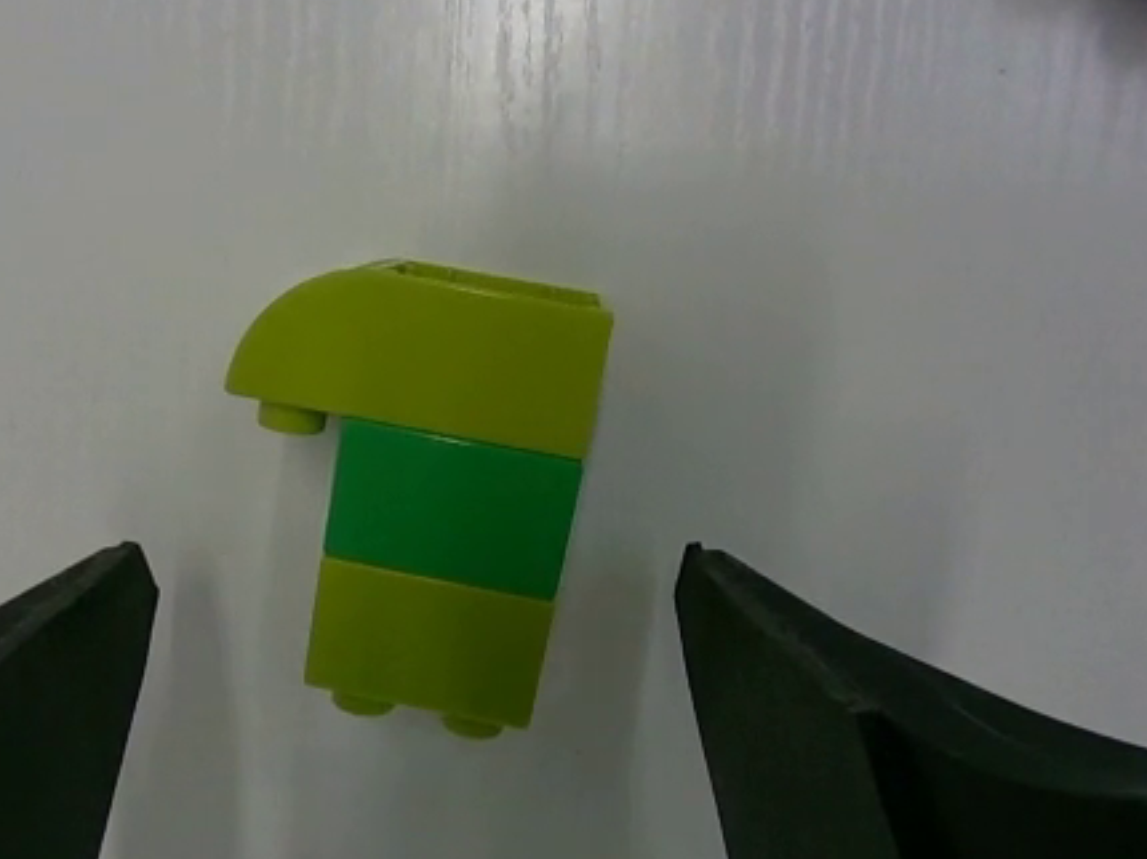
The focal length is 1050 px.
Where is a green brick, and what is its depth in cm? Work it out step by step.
Position in the image: (468, 513)
Endpoints: (333, 488), (570, 531)
Span in pixels = √((570 - 333)² + (531 - 488)²) = 241 px
Real span ≈ 3.1 cm
Depth = focal length · real span / span in pixels = 1050 · 3.1 / 241 = 13.5 cm
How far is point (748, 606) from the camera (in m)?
0.120
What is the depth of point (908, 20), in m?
0.144
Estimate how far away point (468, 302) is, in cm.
13.0
